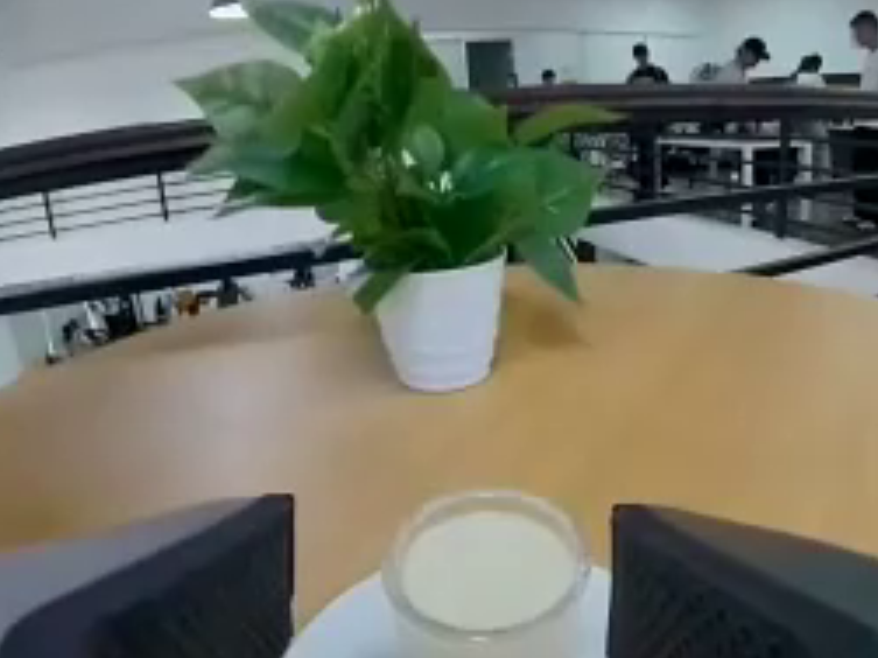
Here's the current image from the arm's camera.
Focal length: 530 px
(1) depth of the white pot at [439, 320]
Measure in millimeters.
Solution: Roughly 354mm.
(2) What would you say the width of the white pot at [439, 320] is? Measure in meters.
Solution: Maybe 0.079m.
